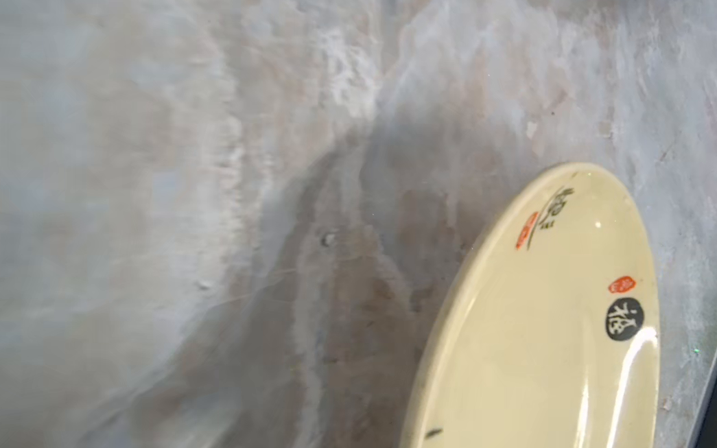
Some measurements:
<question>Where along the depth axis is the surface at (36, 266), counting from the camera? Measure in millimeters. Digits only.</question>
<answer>95</answer>
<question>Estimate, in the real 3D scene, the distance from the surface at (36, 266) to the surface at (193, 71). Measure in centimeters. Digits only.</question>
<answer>4.9</answer>
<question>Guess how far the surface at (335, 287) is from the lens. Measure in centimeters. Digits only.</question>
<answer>12.8</answer>
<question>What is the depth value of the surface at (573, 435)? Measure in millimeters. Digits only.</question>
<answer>163</answer>
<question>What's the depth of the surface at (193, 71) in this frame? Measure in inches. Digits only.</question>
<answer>4.4</answer>
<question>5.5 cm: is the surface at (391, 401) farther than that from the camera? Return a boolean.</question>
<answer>True</answer>
